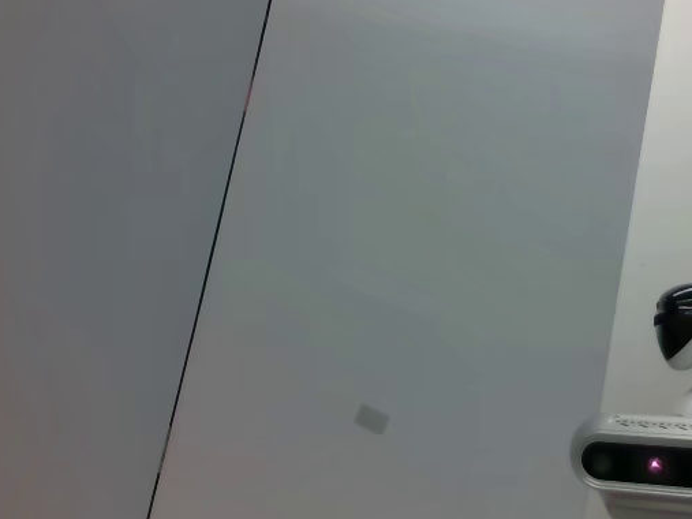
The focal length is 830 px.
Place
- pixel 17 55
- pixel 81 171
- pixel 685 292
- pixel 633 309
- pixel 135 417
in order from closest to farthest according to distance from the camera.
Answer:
pixel 17 55 → pixel 81 171 → pixel 135 417 → pixel 685 292 → pixel 633 309

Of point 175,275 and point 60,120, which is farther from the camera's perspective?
point 175,275

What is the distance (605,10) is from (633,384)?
1.80 m

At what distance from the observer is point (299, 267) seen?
2.733 feet

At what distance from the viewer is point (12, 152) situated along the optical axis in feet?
1.77

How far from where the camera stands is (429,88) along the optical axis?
835mm

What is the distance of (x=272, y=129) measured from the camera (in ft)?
2.81

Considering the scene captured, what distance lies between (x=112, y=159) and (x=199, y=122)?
14.7cm

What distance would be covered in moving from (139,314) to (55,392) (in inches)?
4.70

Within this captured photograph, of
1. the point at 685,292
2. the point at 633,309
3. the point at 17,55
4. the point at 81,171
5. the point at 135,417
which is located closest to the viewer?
the point at 17,55

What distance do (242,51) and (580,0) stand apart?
1.111ft

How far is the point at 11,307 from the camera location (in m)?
0.57

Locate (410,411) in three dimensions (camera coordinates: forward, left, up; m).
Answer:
(0.796, -0.061, -0.145)

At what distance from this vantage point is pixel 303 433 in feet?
2.66

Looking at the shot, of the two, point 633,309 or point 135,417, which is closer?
point 135,417

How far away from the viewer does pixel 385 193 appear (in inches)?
32.63

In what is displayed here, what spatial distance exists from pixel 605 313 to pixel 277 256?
1.048ft

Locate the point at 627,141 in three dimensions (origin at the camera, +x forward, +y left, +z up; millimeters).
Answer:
(794, -267, 113)

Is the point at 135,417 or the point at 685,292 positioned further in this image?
the point at 685,292

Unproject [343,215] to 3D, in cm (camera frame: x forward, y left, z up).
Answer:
(83.3, 0.3, 4.5)

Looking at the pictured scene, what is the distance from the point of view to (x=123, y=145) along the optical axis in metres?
0.66

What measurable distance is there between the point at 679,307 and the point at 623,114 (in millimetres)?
1341

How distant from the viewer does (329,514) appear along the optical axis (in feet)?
2.61
